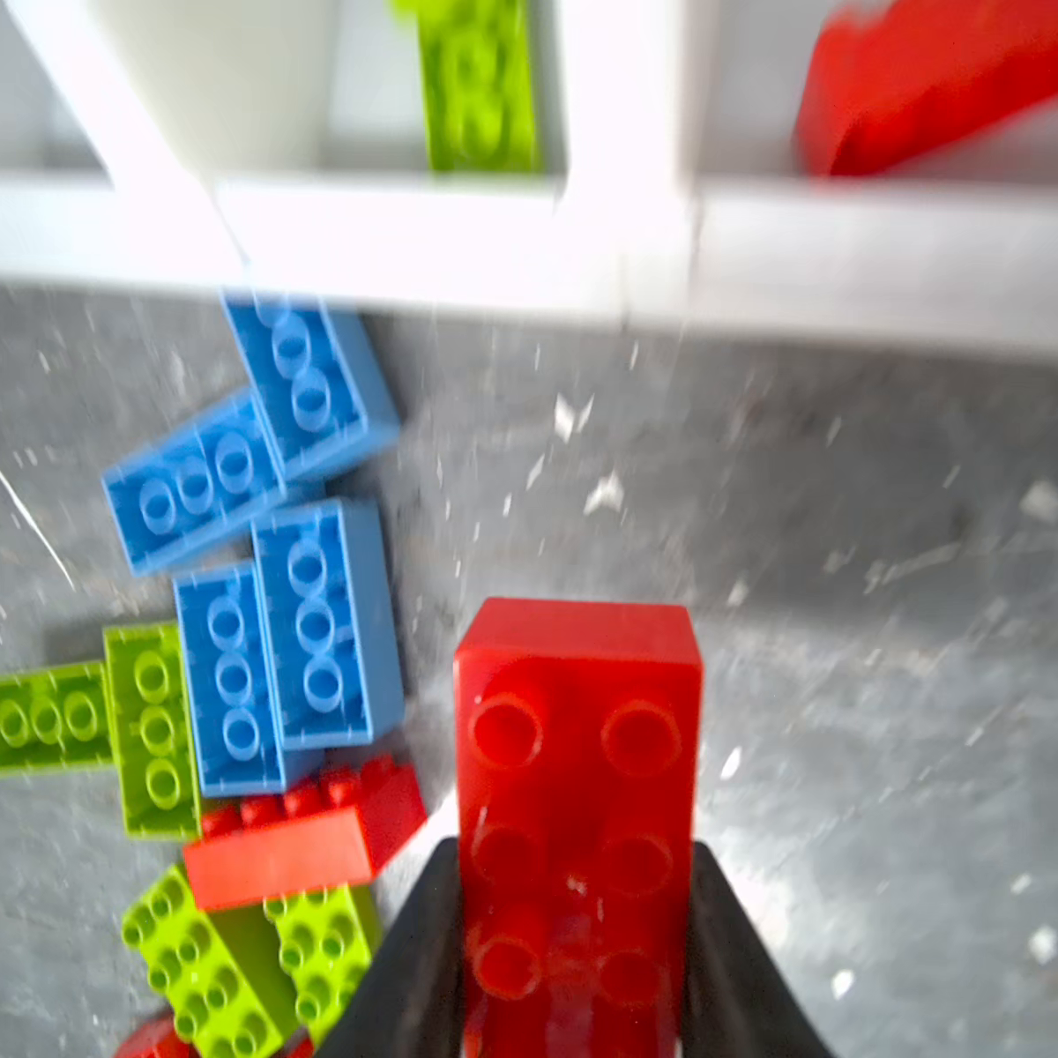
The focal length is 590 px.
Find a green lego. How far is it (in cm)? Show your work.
Pixel: (212, 957)
Edges: (161, 994), (273, 929)
Size in pixels = √((273 - 161)² + (994 - 929)²) = 129 px
True size ≈ 4.1 cm
Depth = focal length · true size / size in pixels = 590 · 4.1 / 129 = 18.8 cm
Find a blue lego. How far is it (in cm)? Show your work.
Pixel: (335, 677)
Edges: (265, 633), (393, 616)
Size in pixels = √((393 - 265)² + (633 - 616)²) = 129 px
True size ≈ 3.7 cm
Depth = focal length · true size / size in pixels = 590 · 3.7 / 129 = 16.9 cm
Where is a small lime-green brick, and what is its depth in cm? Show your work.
Pixel: (141, 651)
Edges: (138, 626), (165, 838)
Size in pixels = √((165 - 138)² + (838 - 626)²) = 214 px
True size ≈ 6.5 cm
Depth = focal length · true size / size in pixels = 590 · 6.5 / 214 = 17.9 cm
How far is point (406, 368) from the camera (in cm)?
18.9
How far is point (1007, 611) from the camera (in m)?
0.15
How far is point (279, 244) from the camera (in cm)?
15.3
